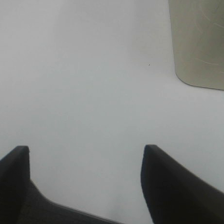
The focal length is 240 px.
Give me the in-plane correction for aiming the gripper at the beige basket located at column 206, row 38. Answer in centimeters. right by 17.6, up by 3.0
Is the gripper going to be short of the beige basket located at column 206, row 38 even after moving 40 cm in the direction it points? No.
